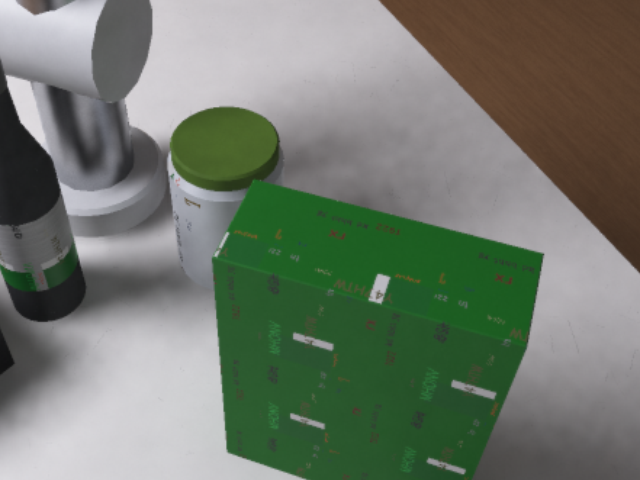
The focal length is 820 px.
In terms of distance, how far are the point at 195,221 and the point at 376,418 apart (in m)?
0.217

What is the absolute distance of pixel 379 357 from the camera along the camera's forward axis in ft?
1.441

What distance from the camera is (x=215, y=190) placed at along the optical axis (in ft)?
1.927

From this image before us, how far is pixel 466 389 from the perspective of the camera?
17.14 inches

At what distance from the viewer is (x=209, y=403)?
60.9 centimetres

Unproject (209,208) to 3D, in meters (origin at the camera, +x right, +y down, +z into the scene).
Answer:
(-0.081, -0.023, 0.597)

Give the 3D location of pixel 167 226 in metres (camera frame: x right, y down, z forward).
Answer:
(-0.135, -0.012, 0.723)

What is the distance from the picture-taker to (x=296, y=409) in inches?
19.97

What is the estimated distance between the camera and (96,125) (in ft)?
2.129

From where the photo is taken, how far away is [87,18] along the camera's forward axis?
22.12 inches

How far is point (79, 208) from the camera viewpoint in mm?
685

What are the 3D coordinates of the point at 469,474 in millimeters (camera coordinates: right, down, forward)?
(88, 140, 498)

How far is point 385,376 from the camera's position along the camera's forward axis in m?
0.450
